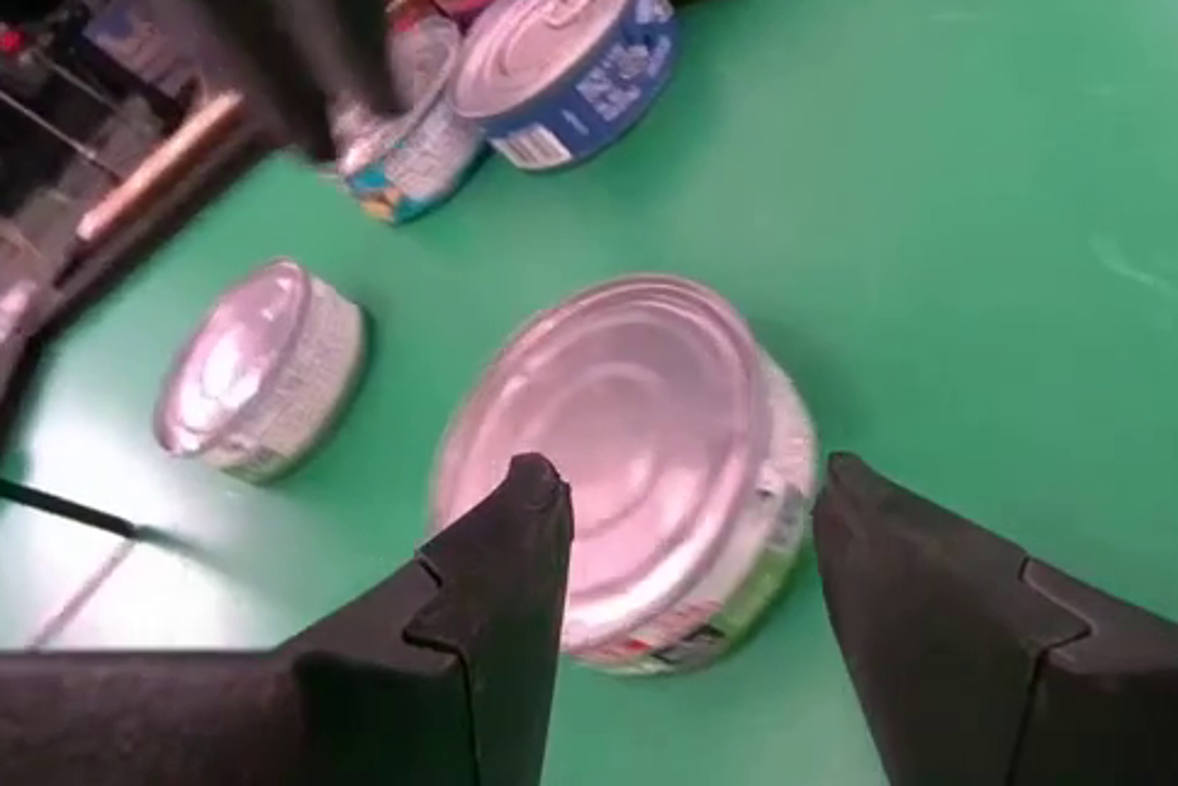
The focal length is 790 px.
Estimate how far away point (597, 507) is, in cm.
15.2
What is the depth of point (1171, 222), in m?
0.15
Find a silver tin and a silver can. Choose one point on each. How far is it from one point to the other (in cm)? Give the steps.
Silver tin: at (541, 35), depth ≈ 27.7 cm
Silver can: at (259, 380), depth ≈ 27.1 cm
Difference across the image ≈ 15.6 cm
Depth difference = 27.7 - 27.1 = 0.6 cm
Straight-line distance = sqrt(difference across the image^2 + depth difference^2) = sqrt(15.6^2 + 0.6^2) = 15.6 cm
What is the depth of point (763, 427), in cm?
14.3
